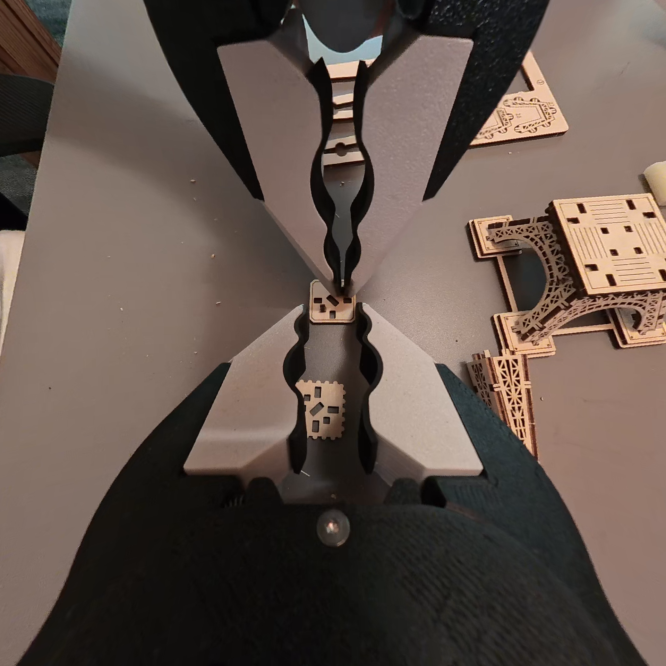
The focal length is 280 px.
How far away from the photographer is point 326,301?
155 mm

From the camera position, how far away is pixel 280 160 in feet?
0.292

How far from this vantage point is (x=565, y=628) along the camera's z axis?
3.9cm

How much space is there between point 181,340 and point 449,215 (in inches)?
6.79

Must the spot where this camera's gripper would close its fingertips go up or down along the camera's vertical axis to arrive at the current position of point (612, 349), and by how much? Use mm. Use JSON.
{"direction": "down", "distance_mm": 23}

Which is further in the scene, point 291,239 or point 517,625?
point 291,239

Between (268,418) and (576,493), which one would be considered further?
(576,493)

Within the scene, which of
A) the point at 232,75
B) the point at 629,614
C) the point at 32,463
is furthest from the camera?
the point at 32,463

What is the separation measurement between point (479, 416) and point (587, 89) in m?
0.265

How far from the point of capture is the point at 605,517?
0.125 meters

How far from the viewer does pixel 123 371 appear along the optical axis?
5.85 inches

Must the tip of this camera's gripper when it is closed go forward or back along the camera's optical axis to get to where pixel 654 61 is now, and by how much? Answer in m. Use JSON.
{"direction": "forward", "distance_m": 0.047}

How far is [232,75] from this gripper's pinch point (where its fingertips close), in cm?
9.9

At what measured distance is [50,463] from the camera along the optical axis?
0.448 ft

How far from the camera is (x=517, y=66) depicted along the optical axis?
2.73 inches

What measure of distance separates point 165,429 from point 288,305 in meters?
0.096

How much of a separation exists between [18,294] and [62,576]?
149 millimetres

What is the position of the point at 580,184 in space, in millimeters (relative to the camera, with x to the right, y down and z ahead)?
(154, -92, 174)

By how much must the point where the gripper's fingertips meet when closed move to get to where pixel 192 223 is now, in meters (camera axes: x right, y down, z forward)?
(-0.087, -0.053, 0.020)

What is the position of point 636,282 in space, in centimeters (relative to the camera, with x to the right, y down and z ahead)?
(12.6, -2.1, 11.6)

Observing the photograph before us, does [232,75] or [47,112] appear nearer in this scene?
[232,75]

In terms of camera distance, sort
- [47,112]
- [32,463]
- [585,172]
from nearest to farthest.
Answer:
[32,463] < [585,172] < [47,112]

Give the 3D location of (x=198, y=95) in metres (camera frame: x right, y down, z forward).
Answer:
(-0.037, -0.065, 0.077)

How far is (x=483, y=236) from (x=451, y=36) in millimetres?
110

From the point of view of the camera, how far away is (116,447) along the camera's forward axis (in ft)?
0.454

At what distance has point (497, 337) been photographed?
0.149m

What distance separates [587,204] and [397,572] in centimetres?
16.4
